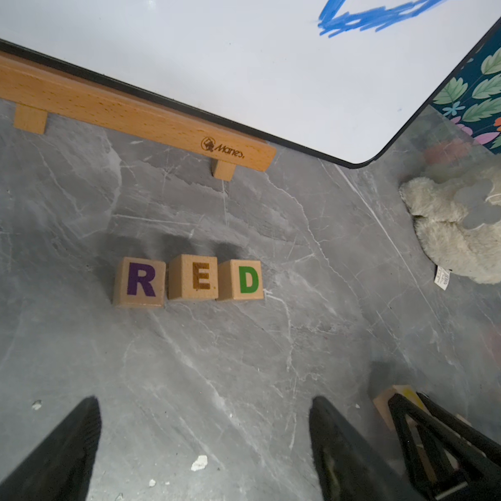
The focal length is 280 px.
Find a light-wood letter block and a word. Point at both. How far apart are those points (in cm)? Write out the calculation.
Light-wood letter block: at (140, 274), depth ≈ 18.5 cm
Word: at (193, 277), depth ≈ 20.2 cm
Difference across the image ≈ 3.4 cm
Depth difference = 20.2 − 18.5 = 1.7 cm
Total distance = √(difference across the image² + depth difference²) = √(3.4² + 1.7²) = 3.8 cm
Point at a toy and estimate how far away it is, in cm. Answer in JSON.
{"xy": [486, 247], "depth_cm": 34.2}
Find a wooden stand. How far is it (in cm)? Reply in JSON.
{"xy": [46, 91], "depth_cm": 15.7}
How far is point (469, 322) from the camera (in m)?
0.42
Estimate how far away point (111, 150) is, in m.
0.23
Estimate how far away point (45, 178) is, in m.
0.20
